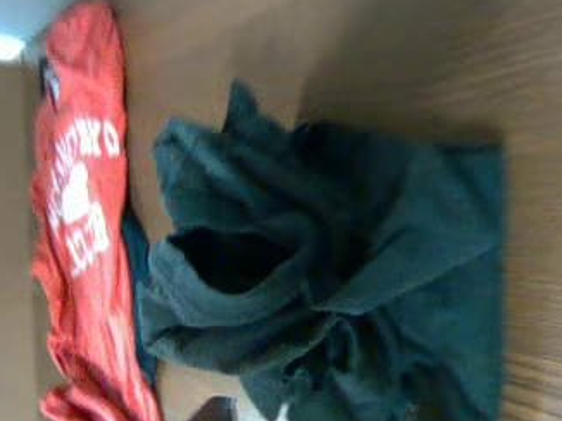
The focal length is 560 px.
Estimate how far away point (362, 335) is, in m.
0.296
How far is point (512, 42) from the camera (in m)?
0.287
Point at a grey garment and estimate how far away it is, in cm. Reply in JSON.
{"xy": [319, 290], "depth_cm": 27.7}
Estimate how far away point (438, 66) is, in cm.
32.3
